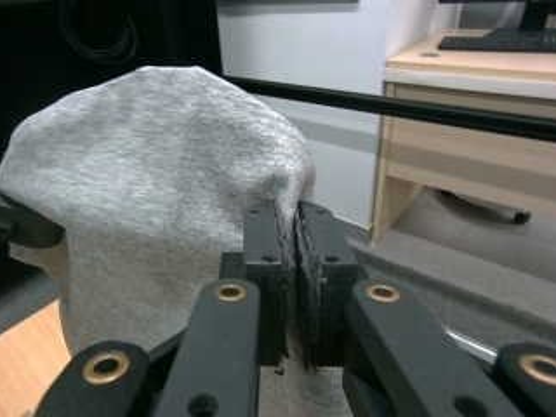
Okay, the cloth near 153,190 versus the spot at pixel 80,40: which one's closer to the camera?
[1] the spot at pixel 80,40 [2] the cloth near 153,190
[2]
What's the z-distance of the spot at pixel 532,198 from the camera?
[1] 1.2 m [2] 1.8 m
[1]
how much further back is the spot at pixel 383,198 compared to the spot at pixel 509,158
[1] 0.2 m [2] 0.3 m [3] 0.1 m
[2]
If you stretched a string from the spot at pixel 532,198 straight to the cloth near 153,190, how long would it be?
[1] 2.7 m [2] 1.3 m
[2]
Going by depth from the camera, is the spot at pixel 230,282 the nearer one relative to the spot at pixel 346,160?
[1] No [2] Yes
[2]
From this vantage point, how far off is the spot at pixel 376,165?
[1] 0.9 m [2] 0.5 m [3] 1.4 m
[3]
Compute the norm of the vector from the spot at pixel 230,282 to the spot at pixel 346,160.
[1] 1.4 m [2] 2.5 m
[1]
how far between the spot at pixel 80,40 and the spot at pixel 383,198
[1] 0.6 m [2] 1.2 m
[2]
